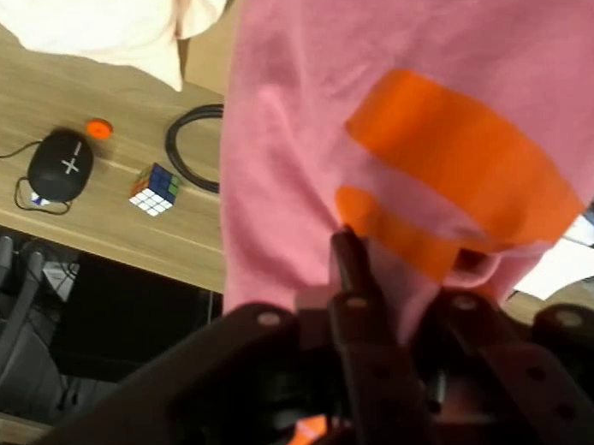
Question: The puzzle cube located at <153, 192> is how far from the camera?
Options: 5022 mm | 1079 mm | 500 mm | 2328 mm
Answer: 1079 mm

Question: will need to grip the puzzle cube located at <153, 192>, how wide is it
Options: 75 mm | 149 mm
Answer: 75 mm

